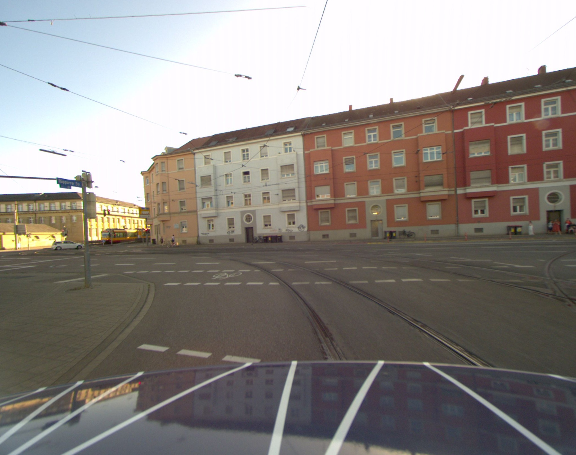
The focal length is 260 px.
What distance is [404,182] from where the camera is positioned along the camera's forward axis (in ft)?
103

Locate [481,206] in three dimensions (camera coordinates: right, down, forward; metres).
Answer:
(22.12, -2.33, 28.74)

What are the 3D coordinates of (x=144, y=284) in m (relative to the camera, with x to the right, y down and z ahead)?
(-5.13, 2.05, 9.24)

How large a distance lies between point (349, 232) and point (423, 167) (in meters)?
11.6

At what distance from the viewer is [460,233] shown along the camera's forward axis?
29.3 metres

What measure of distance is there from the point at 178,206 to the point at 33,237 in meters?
45.0

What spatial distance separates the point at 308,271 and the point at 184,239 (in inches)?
1444

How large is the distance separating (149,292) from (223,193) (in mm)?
33072

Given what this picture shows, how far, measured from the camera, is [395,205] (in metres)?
31.6

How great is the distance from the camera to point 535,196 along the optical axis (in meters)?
27.0

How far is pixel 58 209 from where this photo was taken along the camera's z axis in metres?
75.0

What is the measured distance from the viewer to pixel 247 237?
128 feet

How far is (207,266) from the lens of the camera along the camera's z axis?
43.8 ft

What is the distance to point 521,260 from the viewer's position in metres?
9.69

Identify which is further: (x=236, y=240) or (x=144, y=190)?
(x=144, y=190)

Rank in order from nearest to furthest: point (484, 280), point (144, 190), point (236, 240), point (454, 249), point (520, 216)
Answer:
point (484, 280), point (454, 249), point (520, 216), point (236, 240), point (144, 190)

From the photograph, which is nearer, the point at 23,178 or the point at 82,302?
the point at 82,302

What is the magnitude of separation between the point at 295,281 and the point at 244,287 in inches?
65.9

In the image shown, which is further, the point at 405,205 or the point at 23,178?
the point at 405,205

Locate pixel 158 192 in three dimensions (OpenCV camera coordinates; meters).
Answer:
(-22.04, -5.87, 44.32)

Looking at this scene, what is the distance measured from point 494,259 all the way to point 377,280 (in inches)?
255

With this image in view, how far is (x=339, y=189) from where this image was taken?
33.9m

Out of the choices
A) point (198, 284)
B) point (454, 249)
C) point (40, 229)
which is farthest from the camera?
point (40, 229)
